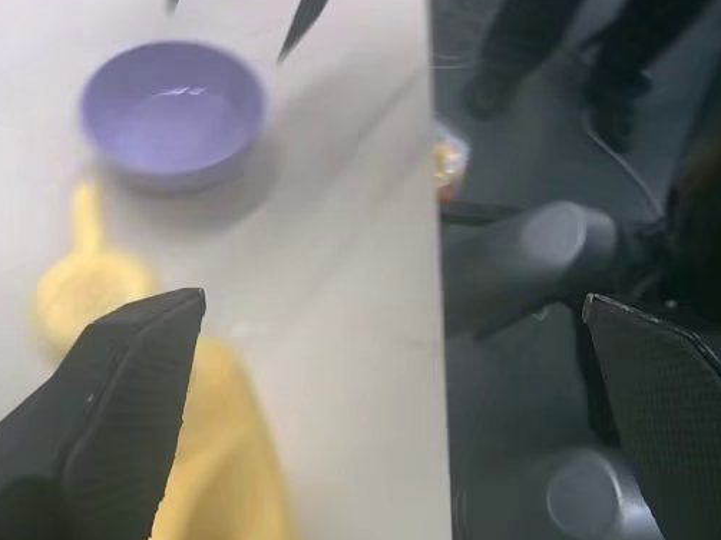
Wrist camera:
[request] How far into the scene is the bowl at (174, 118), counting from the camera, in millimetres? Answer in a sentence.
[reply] Seen from the camera, the bowl at (174, 118) lies at a depth of 433 millimetres.
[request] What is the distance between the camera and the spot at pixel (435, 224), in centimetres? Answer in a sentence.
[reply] The z-distance from the camera to the spot at pixel (435, 224) is 42.8 centimetres.
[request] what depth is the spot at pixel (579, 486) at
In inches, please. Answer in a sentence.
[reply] The spot at pixel (579, 486) is at a depth of 16.2 inches.
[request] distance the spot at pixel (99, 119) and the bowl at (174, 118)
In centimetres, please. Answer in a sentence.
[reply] A straight line from the spot at pixel (99, 119) to the bowl at (174, 118) would be 5.5 centimetres long.
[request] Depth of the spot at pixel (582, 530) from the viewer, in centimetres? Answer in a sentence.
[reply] The estimated depth of the spot at pixel (582, 530) from the camera is 40.2 centimetres.
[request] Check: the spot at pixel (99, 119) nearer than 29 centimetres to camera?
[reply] no
